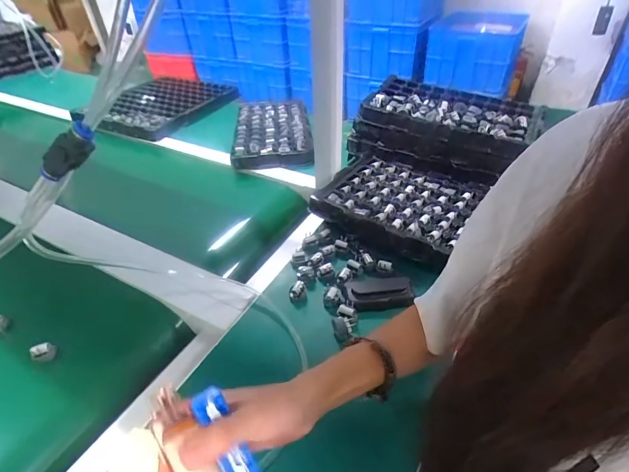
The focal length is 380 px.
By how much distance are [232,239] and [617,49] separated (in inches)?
101.47

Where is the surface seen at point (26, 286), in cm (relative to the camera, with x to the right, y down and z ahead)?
(-43.9, 7.8, 57.5)

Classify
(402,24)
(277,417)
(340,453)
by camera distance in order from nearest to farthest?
(277,417) < (340,453) < (402,24)

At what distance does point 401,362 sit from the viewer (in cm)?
41.0

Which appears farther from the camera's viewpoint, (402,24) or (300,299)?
(402,24)

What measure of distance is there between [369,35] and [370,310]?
7.612 feet

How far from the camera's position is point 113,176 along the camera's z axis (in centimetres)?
100.1

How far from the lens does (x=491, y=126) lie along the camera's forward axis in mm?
764

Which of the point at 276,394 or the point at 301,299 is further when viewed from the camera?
the point at 301,299

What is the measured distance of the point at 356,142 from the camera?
86.8 centimetres

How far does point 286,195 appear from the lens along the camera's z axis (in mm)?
893

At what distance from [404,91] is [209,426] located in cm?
85.9

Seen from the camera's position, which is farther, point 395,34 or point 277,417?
point 395,34

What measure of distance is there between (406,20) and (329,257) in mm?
2322

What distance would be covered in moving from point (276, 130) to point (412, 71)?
1833 mm

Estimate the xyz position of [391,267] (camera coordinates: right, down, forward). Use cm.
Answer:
(12.6, 5.1, 61.5)

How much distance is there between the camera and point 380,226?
2.142ft

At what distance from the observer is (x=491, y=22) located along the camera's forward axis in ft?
7.932

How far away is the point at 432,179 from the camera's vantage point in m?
0.762

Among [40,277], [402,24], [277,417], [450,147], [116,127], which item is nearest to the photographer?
[277,417]

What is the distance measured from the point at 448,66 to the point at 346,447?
2.461m

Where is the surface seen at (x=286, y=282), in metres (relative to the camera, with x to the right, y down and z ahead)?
(-0.046, 0.077, 0.619)

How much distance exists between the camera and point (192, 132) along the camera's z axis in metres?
1.224
